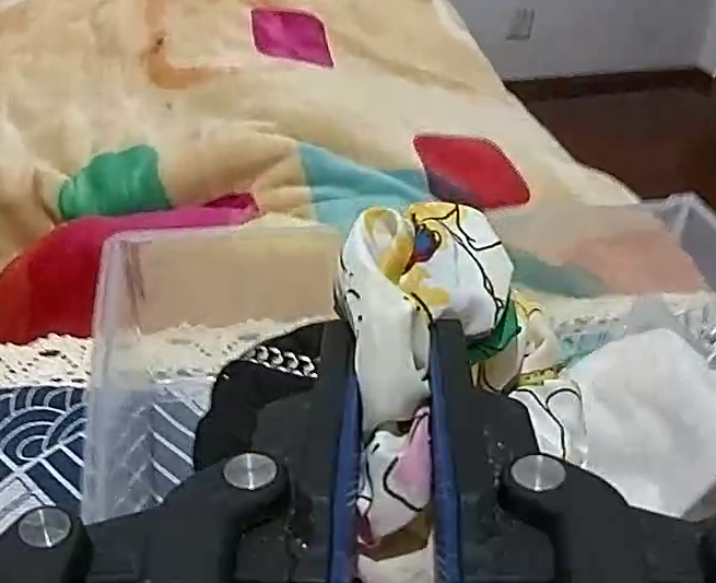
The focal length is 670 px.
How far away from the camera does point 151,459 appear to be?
24.0cm

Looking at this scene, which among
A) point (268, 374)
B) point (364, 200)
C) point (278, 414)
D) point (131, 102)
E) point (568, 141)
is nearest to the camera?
point (278, 414)

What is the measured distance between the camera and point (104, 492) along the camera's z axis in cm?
15.4

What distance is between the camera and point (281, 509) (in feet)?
0.26

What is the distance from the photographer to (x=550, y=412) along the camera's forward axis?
121mm

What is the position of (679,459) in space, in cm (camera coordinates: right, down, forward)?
(9.2, 5.3, 17.8)

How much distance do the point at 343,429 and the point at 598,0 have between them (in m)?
2.03

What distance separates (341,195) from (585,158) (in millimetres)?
1389

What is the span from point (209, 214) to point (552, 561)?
43.2 centimetres

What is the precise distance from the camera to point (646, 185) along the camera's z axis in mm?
1610

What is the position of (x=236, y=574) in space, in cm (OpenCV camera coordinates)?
(-1.4, 3.2, 7.0)

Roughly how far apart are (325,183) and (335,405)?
1.303ft

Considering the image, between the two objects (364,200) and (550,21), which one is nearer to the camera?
(364,200)

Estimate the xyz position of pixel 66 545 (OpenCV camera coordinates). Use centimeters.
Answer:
(-3.3, 3.0, 6.9)

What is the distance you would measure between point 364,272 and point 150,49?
1.910 ft

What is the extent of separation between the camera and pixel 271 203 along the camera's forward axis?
48.0 cm

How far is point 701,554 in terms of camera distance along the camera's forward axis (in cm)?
6.8

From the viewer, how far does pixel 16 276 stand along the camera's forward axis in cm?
40.8

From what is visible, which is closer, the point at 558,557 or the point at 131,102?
the point at 558,557

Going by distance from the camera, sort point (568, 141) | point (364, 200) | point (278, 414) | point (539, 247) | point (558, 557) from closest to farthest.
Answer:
point (558, 557) → point (278, 414) → point (539, 247) → point (364, 200) → point (568, 141)

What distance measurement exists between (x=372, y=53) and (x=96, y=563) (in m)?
0.69

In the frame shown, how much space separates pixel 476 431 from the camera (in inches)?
3.51
